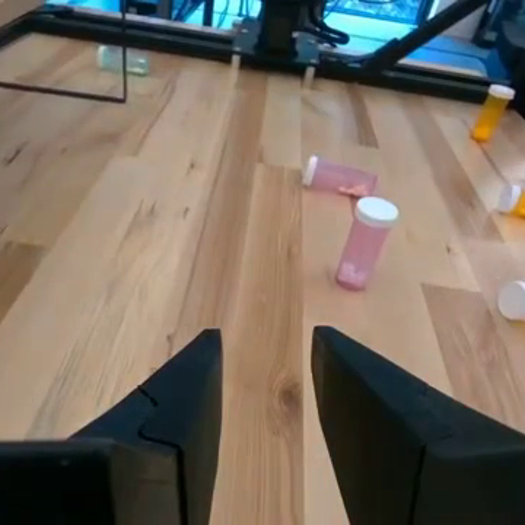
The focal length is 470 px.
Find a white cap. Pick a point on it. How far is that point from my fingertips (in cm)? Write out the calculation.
Where the fingertips would meet: pixel (267, 349), depth ≈ 11.0 cm
White cap: pixel (515, 296), depth ≈ 32.0 cm
Ahead = object depth - fingertip depth = 32.0 - 11.0 = 21.0 cm
Right of the fingertips ≈ 18.9 cm
Down from the fingertips ≈ 0.1 cm
Total distance = √(ahead² + right² + down²) = √(21.0² + 18.9² + 0.1²) = 28.3 cm
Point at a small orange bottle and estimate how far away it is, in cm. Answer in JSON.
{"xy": [521, 203], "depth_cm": 43.4}
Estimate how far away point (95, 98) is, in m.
0.530
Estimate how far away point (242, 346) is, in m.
0.278
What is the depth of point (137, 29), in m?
0.712
